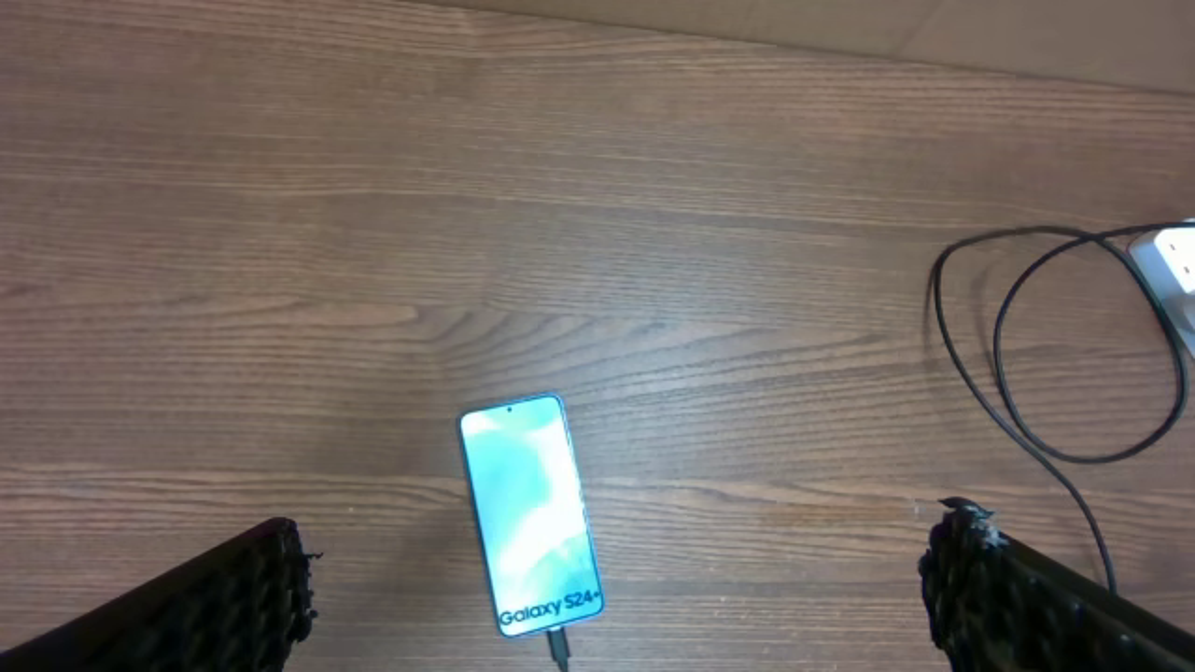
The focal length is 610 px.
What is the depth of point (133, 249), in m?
0.429
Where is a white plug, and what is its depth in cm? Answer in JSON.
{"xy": [1160, 251], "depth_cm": 51.9}
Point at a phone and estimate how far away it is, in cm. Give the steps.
Position in the image: (516, 445)
Endpoints: (507, 404), (554, 625)
Apparent span = √((554 − 507)² + (625 − 404)²) = 226 px
Physical span ≈ 15.5 cm
Distance from the camera = focal length × physical span / apparent span = 610 × 15.5 / 226 = 41.8 cm
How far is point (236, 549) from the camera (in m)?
0.076
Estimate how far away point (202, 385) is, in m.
0.420
